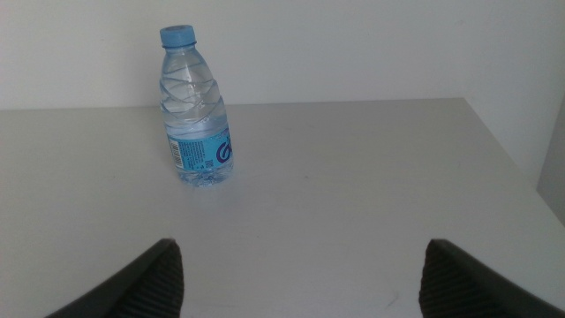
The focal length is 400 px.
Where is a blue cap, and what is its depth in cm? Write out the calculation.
Position in the image: (177, 35)
Edges: (161, 39), (194, 33)
Apparent span = √((194 − 161)² + (39 − 33)²) = 34 px
Real span ≈ 3.0 cm
Distance = focal length × real span ÷ apparent span = 400 × 3.0 ÷ 34 = 35.3 cm
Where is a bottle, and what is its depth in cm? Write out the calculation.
Position in the image: (192, 109)
Edges: (173, 26), (210, 184)
Apparent span = √((210 − 173)² + (184 − 26)²) = 162 px
Real span ≈ 16.5 cm
Distance = focal length × real span ÷ apparent span = 400 × 16.5 ÷ 162 = 40.7 cm
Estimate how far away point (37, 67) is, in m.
0.644
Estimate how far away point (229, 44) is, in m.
0.603
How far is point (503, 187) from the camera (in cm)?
40.1
